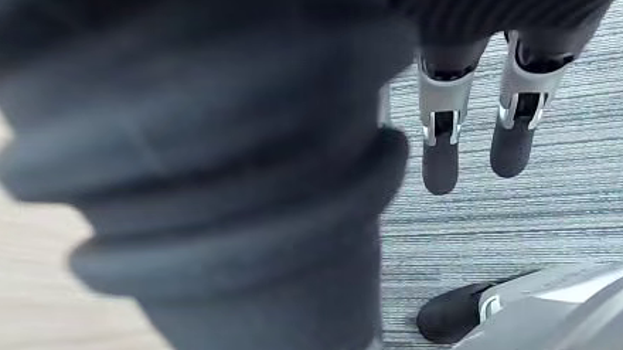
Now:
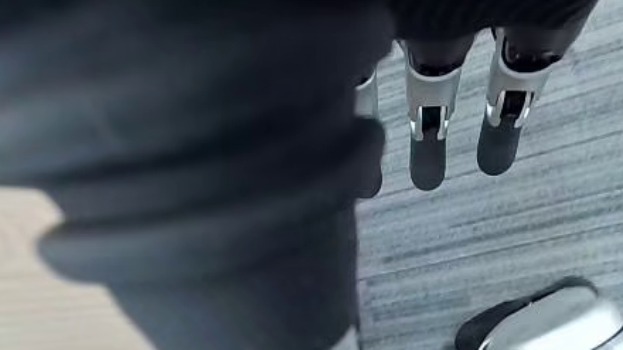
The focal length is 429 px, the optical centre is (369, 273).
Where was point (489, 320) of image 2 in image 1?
[455, 298]
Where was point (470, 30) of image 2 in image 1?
on the gripper
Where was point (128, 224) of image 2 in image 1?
on the gripper
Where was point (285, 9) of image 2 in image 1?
on the gripper
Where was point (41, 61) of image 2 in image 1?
on the gripper
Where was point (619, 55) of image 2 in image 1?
out of view
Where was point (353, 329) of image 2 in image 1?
on the gripper
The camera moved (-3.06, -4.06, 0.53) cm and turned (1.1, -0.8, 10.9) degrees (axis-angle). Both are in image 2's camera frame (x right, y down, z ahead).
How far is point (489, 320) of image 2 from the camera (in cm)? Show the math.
Same point in image 1: (455, 298)
Lens distortion: small
Corrected for the turn = (455, 298) rotated by (-1.1, 0.8, -10.9) degrees = (465, 289)
Parallax in y = 289 − 320 = -31 px
Pixels from centre = 289 − 273 = 16 px
Depth = (focal length × move down − pixels from centre × move ahead) / parallax = (429 × (-4.06) − 16 × 0.53) / (-31) = (-1741.74 − 8.48) / (-31) = -1750.22 / (-31) = 56.5 cm
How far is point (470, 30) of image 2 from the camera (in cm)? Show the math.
Same point in image 1: it moves with the camera, so can't triangulate
Depth by eye ≈ 8.4 cm
